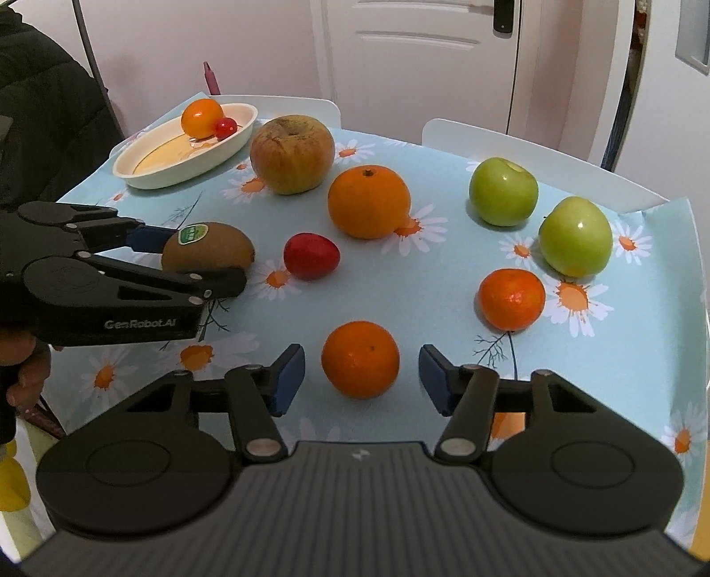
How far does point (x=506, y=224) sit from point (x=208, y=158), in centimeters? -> 28.7
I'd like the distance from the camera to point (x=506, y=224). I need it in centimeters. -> 22.8
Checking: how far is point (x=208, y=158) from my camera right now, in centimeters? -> 30.2
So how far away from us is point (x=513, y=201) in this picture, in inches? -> 8.3
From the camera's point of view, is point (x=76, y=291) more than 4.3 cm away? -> Yes.
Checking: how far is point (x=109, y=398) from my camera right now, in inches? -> 6.0
